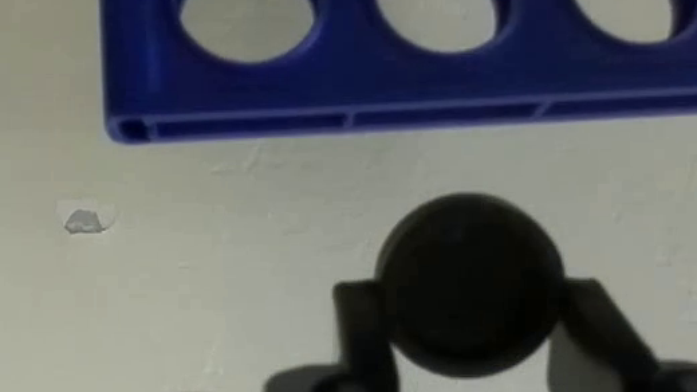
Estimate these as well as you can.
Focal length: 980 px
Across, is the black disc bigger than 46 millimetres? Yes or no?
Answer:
No.
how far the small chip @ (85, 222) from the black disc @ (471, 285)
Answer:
~217 millimetres.
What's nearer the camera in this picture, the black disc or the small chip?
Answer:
The black disc.
